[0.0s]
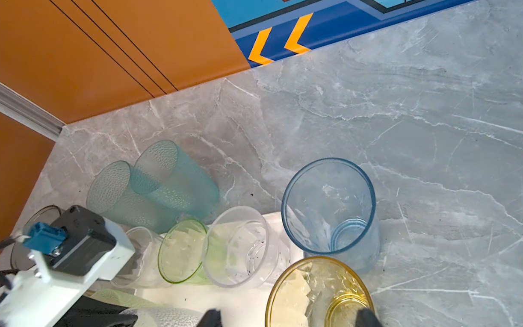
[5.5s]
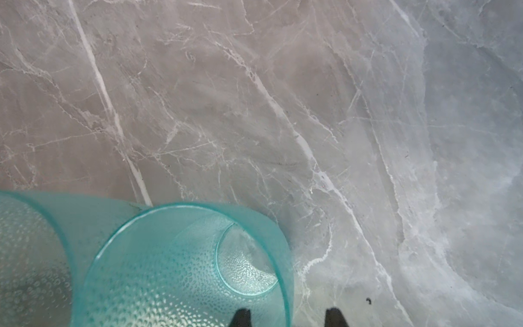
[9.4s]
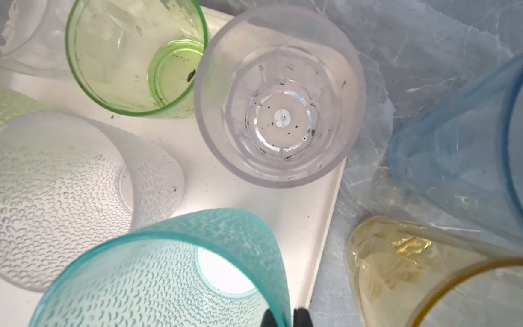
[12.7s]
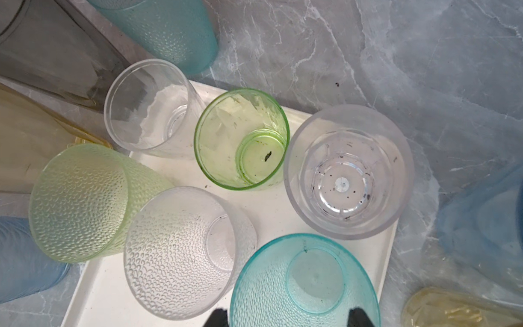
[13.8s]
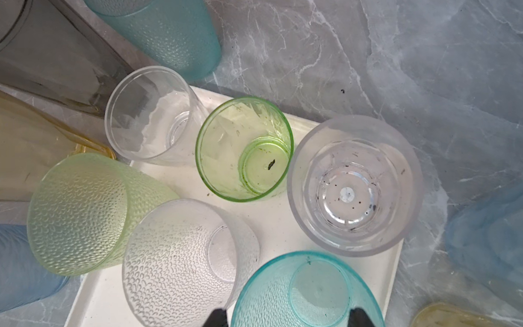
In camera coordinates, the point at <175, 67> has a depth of 29.1 cm.
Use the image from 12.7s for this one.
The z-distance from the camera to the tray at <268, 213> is 28.1 cm.
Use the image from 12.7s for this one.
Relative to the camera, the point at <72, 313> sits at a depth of 30.1 cm.
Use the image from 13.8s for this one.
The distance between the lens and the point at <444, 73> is 26.2 cm.
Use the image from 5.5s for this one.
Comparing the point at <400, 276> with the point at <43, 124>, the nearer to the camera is the point at <400, 276>.
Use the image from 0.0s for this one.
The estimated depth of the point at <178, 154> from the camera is 40.4 cm.
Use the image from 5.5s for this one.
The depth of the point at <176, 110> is 24.2 cm.
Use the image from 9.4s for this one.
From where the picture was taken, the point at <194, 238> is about 9.2 cm away.
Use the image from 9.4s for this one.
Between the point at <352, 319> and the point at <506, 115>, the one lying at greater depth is the point at <352, 319>.
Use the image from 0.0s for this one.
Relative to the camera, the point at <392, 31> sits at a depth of 47.9 cm.
